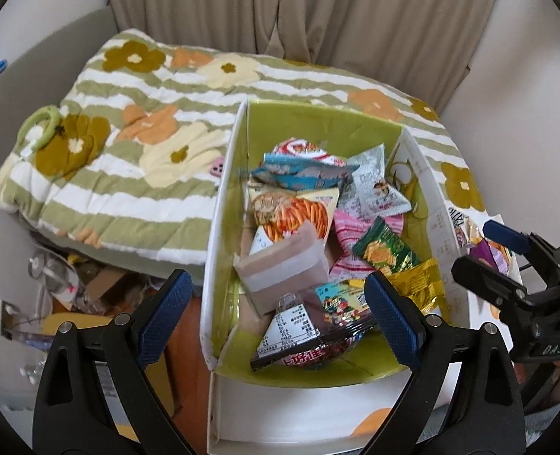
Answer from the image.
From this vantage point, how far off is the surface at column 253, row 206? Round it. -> Around 27 cm.
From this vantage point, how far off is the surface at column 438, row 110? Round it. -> Around 110 cm.
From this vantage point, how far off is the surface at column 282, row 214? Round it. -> Around 25 cm.
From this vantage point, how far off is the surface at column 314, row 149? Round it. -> Around 26 cm.
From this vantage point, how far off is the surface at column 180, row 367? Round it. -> Around 77 cm.
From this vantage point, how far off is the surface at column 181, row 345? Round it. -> Around 81 cm.
